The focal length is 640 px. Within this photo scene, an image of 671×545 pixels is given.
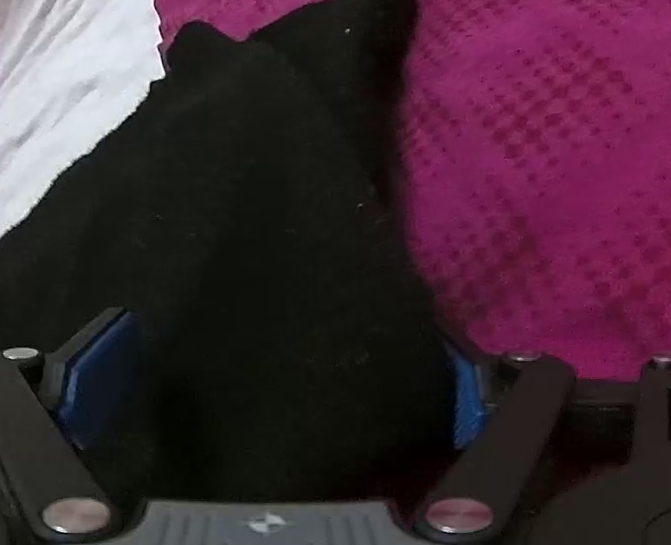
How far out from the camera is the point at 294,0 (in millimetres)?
303

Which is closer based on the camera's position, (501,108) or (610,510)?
(610,510)

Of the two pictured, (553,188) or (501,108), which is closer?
(553,188)

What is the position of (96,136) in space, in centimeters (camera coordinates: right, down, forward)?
(-14.9, -8.3, 37.9)

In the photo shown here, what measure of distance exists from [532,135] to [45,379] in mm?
129

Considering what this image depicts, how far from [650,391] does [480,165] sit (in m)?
0.095

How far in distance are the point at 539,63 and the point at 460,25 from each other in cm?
3.9

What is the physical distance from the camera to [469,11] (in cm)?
19.5

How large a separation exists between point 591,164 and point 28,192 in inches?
15.35

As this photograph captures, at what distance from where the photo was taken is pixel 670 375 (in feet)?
0.289

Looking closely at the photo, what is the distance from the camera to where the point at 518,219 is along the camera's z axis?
0.505 feet

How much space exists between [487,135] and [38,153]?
1.241 feet

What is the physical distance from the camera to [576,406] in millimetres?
89

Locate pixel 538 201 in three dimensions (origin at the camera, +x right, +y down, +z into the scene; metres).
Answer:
(0.050, -0.016, 0.152)

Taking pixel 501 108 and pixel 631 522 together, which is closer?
pixel 631 522

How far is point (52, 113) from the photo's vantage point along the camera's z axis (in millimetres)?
457

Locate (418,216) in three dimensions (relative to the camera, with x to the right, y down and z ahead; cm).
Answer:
(2.3, -1.5, 17.5)

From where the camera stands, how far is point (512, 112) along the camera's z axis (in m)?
0.166

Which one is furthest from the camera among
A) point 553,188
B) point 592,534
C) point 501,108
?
point 501,108

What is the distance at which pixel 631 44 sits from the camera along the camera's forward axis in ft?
0.499

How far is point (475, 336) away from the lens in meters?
0.149

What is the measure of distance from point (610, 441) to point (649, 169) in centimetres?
7.5

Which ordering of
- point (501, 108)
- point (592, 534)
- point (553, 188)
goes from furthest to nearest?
1. point (501, 108)
2. point (553, 188)
3. point (592, 534)
